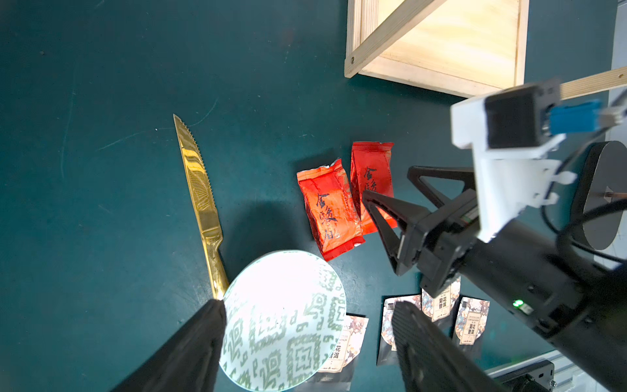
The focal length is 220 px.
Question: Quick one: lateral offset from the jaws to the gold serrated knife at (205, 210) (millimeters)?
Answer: I'd say 102 millimeters to the left.

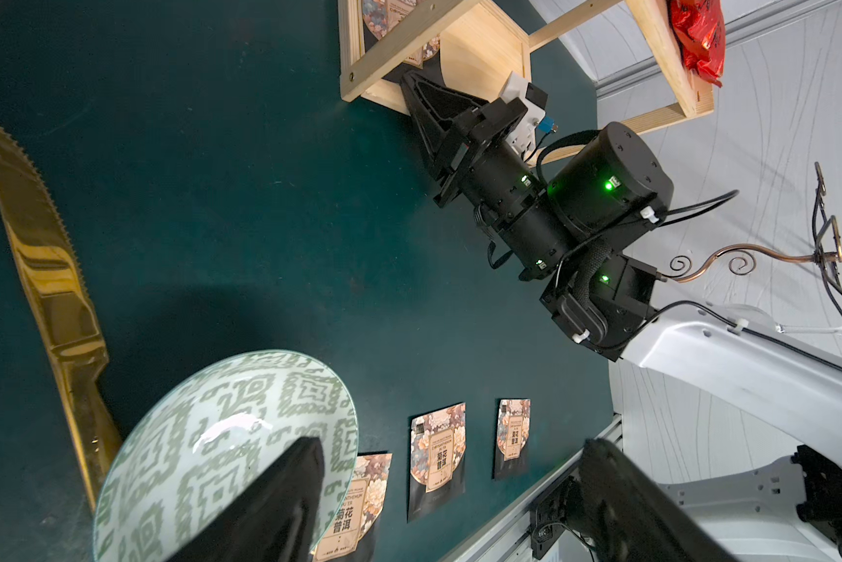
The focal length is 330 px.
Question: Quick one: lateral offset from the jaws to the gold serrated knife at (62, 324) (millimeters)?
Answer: I'd say 192 millimeters to the left.

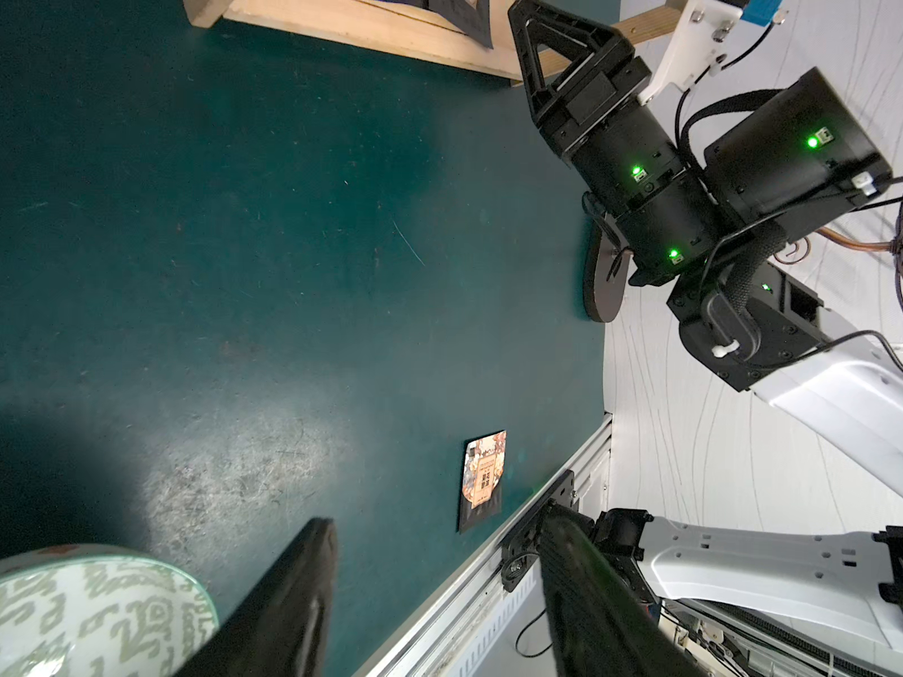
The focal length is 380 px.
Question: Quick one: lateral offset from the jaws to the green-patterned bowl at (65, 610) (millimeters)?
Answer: I'd say 155 millimeters to the left.

